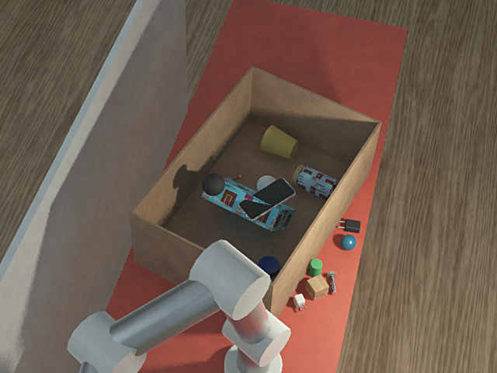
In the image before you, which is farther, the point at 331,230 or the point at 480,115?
the point at 480,115

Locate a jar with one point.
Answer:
(314, 182)

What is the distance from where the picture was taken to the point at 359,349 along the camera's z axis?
2899mm

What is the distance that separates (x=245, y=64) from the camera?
2.769m

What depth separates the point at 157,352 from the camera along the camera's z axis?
2.135m

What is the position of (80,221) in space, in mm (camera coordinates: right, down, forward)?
(-469, 99, 2442)

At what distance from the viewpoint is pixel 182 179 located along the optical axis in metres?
2.323

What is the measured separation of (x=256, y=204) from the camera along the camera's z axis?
2236mm

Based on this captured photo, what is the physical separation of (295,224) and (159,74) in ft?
2.793

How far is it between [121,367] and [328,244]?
33.44 inches

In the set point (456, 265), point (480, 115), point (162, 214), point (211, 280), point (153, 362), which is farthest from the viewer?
point (480, 115)

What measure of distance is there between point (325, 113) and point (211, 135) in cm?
32.3

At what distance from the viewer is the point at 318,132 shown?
2493 mm

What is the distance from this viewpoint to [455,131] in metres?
3.520

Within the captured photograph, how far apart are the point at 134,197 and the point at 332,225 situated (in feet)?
2.913

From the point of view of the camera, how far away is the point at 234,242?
7.685ft

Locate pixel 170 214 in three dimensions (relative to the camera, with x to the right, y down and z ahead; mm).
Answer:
(-210, 76, 2359)

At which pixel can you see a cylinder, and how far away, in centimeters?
(269, 265), 227.6 centimeters

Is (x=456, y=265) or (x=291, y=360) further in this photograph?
(x=456, y=265)
